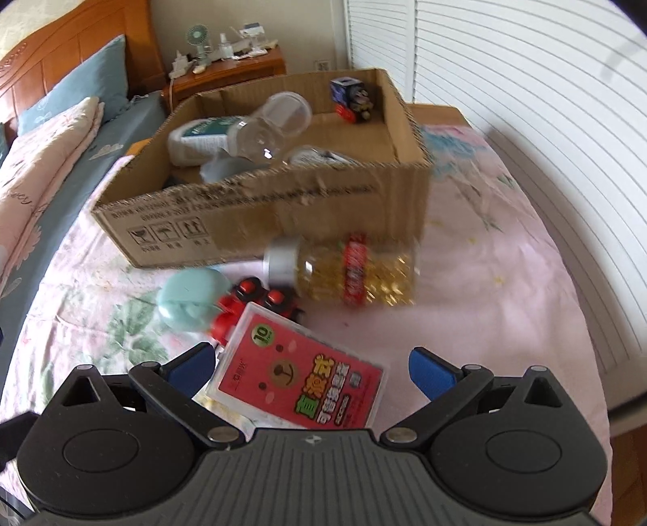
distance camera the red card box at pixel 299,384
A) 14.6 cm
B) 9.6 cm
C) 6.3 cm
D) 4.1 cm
A
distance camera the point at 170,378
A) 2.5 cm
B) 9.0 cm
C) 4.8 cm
B
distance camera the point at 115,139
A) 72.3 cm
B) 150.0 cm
A
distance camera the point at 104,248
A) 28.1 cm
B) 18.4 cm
A
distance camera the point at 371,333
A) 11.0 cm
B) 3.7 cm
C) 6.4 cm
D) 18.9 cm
D
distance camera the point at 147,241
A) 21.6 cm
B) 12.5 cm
A
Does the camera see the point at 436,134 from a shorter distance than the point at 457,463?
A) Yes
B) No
B
